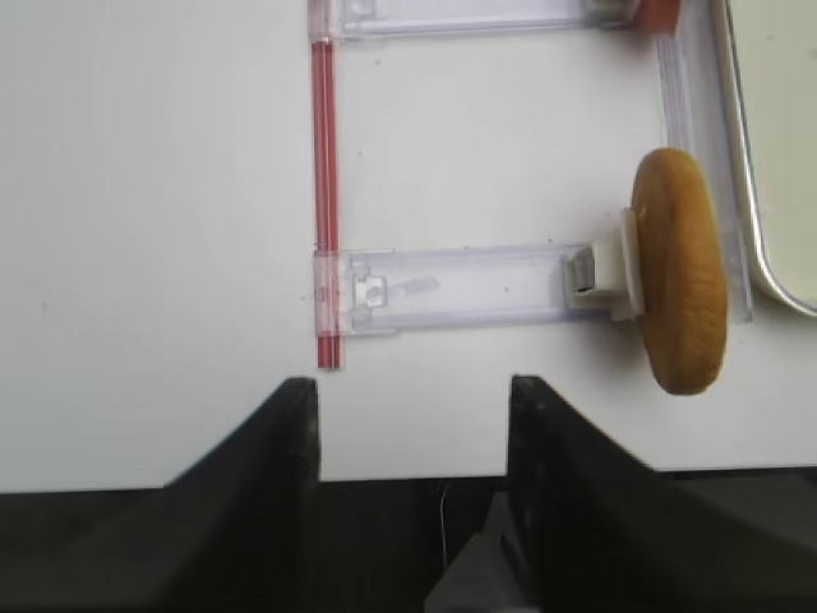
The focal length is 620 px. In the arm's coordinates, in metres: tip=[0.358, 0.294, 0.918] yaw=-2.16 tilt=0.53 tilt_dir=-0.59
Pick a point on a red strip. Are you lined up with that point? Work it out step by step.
Red strip: pixel (329, 345)
Where the gripper would land: (409, 394)
Error right in the picture ≈ -0.036 m
Error up in the picture ≈ 0.022 m
Picture right, in the arm's axes = (cos(yaw), sin(yaw)) = (cos(-2.16), sin(-2.16)) = (-0.556, -0.831)
Picture up, in the arm's axes = (-sin(yaw), cos(yaw)) = (0.831, -0.556)
Move = error right × picture right + error up × picture up = -0.036 × (-0.556, -0.831) + 0.022 × (0.831, -0.556) = (0.038, 0.018) m
Goal = tip + move = (0.358, 0.294) + (0.038, 0.018) = (0.396, 0.312) m
Distance to move = √(0.038² + 0.018²) = 0.042 m
Lined up (within 0.02 m)? 0.042 ≥ 0.02, so no
